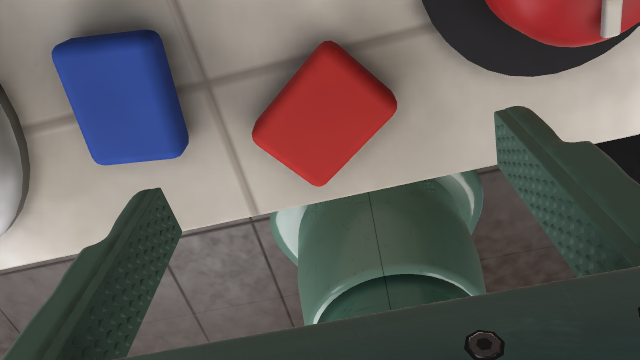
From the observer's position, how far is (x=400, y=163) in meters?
0.21

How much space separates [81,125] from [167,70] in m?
0.04

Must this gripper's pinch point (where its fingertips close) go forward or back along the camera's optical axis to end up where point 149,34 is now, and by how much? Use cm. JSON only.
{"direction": "forward", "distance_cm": 2.0}

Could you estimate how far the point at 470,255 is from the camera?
30.81 inches

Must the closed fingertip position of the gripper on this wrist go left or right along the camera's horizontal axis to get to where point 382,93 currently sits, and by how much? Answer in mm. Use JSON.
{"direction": "right", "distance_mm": 22}

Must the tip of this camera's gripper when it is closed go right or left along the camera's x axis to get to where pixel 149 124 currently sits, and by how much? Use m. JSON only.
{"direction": "left", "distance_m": 0.071}

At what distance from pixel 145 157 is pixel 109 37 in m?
0.05

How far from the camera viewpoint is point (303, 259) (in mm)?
851

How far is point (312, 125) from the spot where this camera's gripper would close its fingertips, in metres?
0.04

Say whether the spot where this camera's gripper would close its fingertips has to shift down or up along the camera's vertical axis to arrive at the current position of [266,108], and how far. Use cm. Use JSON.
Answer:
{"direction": "up", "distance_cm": 2.9}

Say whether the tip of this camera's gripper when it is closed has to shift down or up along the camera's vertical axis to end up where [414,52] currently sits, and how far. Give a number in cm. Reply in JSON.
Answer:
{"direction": "up", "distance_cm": 5.1}

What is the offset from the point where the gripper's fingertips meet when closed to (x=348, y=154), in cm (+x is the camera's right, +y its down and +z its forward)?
(1.0, -0.9, 3.7)

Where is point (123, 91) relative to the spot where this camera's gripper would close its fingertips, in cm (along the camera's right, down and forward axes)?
(-7.8, -3.3, 2.3)

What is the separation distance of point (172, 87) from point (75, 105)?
0.123ft

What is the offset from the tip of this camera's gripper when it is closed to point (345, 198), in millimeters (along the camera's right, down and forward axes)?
(46, 36, 705)

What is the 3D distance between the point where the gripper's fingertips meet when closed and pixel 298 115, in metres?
0.04

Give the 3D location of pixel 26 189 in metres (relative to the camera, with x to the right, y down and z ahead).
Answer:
(-0.140, 0.005, 0.217)

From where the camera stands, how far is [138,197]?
0.491ft

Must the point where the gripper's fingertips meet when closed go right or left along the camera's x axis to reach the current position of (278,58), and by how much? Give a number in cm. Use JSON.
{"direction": "left", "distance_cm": 1.9}

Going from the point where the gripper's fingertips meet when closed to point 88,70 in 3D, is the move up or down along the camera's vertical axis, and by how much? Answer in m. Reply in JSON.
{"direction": "up", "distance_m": 0.040}
